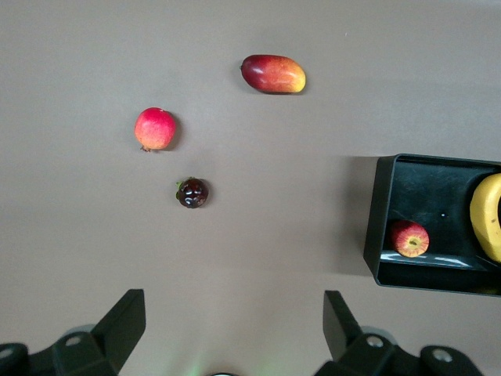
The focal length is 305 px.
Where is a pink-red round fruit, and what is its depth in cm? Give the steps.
Pixel: (155, 129)
Edges: (133, 129), (176, 129)
Size in pixels = 176 - 133 = 43 px
Real size ≈ 7.7 cm
Depth = focal length × real size / size in pixels = 305 × 7.7 / 43 = 54.6 cm
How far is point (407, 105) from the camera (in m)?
0.595
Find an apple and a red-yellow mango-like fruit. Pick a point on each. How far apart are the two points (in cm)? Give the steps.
Apple: at (408, 239), depth ≈ 57.1 cm
Red-yellow mango-like fruit: at (273, 74), depth ≈ 54.5 cm
Gap in the image plane ≈ 39.6 cm
Depth gap = 57.1 - 54.5 = 2.6 cm
Total distance = √(gap in the image plane² + depth gap²) = √(39.6² + 2.6²) = 39.7 cm
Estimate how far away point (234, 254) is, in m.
0.660
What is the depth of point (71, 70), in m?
0.613
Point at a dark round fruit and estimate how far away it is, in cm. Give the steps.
Pixel: (193, 193)
Edges: (179, 186), (206, 200)
Size in pixels = √((206 - 179)² + (200 - 186)²) = 30 px
Real size ≈ 6.0 cm
Depth = focal length × real size / size in pixels = 305 × 6.0 / 30 = 61.0 cm
